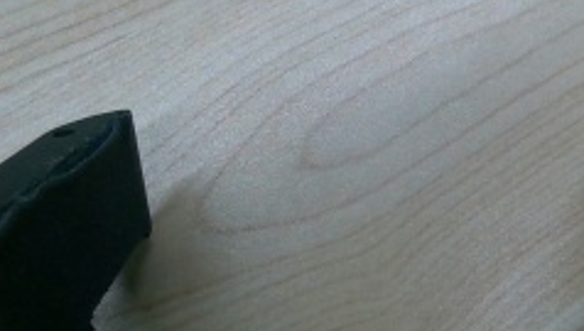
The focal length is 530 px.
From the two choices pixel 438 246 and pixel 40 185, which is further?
pixel 438 246

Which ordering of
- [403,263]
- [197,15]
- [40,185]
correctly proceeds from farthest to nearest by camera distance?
[197,15] > [403,263] > [40,185]

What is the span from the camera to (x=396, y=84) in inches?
4.10

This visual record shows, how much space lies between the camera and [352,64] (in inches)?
4.21

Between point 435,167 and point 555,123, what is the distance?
2.6 cm

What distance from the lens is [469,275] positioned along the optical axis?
0.089 meters

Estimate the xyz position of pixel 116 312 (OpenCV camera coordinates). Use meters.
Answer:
(-0.029, 0.025, 0.095)

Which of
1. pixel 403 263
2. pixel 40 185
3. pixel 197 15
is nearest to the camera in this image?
pixel 40 185

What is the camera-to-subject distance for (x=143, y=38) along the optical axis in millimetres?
115

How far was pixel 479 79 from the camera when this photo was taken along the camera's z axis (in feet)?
0.336

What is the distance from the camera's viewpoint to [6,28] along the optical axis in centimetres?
11.9

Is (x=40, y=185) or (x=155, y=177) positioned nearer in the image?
(x=40, y=185)

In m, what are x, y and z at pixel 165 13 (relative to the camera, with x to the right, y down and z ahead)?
(-0.026, -0.032, 0.116)

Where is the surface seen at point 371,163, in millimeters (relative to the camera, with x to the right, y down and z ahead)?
(15, 0, 99)

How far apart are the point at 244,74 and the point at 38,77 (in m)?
0.041

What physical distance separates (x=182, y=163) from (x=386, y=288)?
4.4 centimetres

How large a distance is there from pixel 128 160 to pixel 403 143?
48 millimetres

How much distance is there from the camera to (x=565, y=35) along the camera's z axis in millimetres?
104

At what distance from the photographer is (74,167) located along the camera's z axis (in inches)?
2.89

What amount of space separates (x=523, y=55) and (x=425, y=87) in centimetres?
2.2

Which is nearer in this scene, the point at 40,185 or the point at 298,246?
the point at 40,185

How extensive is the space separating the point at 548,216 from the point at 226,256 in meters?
0.058

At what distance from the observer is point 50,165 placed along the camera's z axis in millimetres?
72
